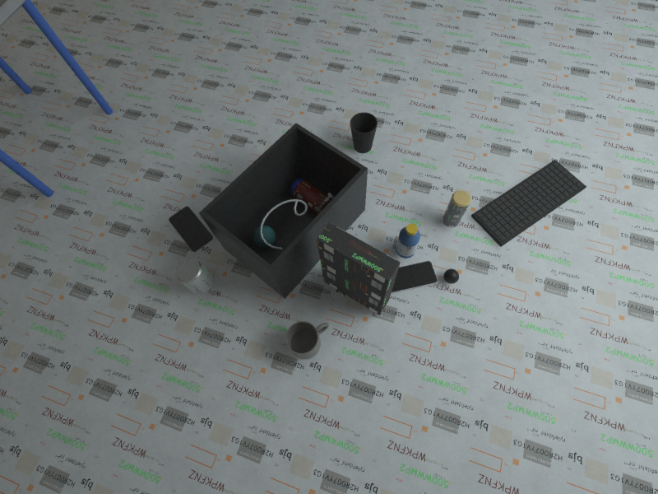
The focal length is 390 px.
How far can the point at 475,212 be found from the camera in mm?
1207

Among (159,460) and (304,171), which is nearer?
(159,460)

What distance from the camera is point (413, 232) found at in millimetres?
1050

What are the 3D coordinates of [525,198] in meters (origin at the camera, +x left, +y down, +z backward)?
(-0.613, -0.150, -1.212)

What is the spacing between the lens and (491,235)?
117.5 cm

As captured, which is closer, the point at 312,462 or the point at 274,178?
the point at 312,462

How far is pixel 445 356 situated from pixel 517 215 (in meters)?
0.494

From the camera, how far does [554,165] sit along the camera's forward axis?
4.126 ft

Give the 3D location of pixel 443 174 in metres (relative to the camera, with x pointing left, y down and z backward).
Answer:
(-0.379, -0.240, -1.286)

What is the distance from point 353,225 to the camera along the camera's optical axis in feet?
4.013

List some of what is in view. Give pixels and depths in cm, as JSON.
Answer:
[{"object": "jar", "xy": [308, 195], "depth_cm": 120.2}, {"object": "keyboard", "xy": [528, 202], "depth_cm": 120.6}, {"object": "phone", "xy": [414, 277], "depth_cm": 113.2}]

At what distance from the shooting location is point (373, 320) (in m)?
1.093

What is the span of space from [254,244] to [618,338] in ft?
3.442

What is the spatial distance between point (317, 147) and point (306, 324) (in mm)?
500

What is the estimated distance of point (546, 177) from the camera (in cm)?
124.1

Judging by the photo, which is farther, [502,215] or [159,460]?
[502,215]

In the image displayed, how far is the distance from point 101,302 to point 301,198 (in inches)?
26.42

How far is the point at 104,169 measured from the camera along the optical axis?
1365 mm
